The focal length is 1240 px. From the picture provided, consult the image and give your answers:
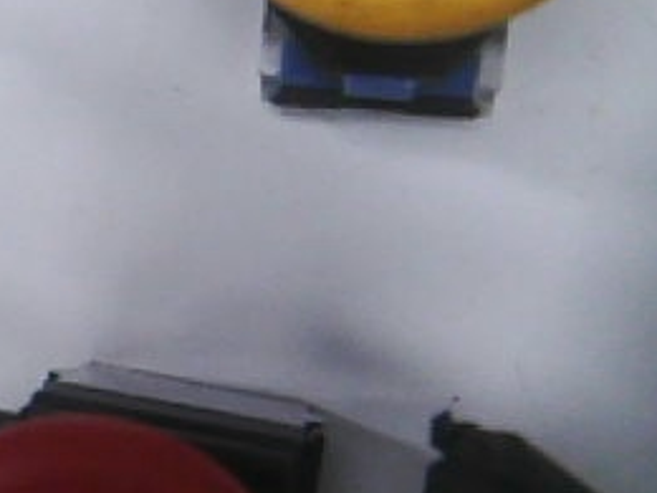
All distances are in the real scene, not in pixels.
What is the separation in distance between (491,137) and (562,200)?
13 mm

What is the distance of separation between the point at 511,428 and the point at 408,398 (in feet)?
0.047

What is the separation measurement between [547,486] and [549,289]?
72 millimetres

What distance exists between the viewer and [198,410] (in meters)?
0.150

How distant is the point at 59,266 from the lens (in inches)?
6.92

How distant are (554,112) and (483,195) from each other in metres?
0.015

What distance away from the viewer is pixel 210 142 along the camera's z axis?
176 mm

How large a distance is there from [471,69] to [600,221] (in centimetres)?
3.6

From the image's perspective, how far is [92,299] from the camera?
17.6 centimetres

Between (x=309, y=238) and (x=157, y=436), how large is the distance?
2.96 inches

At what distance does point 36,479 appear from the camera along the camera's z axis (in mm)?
101

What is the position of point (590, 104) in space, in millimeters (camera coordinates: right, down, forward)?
(35, -19, 176)

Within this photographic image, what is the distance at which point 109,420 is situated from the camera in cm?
10.4

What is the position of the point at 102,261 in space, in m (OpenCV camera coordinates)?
(-0.032, 0.002, 0.176)

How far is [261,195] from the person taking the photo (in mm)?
176

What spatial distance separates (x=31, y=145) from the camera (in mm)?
176

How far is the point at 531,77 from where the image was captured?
0.579ft

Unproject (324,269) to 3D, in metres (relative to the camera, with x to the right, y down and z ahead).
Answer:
(-0.001, 0.003, 0.176)
